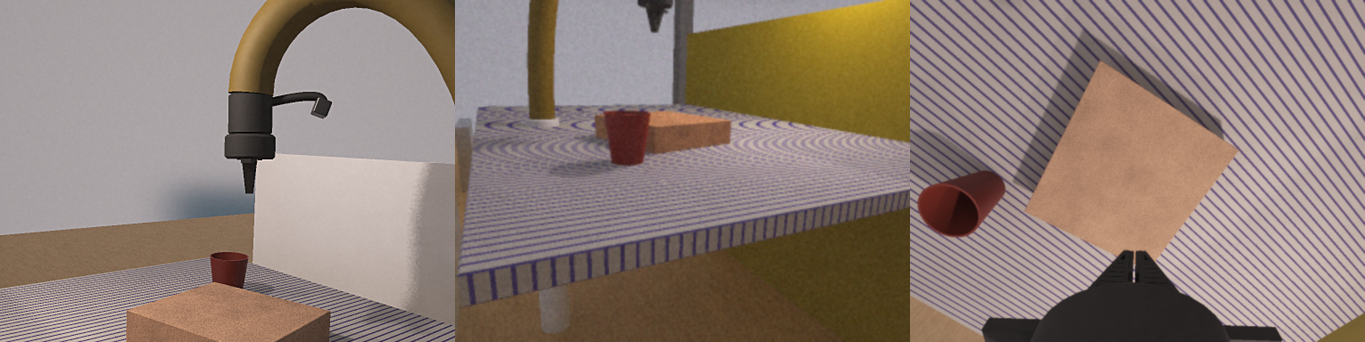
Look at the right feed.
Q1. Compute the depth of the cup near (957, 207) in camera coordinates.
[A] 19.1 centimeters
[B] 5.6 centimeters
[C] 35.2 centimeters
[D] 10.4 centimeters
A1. [C] 35.2 centimeters

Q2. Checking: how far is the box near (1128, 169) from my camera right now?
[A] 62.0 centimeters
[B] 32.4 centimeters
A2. [B] 32.4 centimeters

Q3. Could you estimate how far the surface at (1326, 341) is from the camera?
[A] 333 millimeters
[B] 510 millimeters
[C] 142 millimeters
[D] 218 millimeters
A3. [B] 510 millimeters

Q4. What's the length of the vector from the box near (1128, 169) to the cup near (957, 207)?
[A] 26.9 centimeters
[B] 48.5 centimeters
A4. [A] 26.9 centimeters

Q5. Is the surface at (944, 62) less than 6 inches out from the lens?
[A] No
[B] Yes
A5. [A] No

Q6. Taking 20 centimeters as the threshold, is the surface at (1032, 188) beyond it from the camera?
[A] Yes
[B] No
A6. [A] Yes

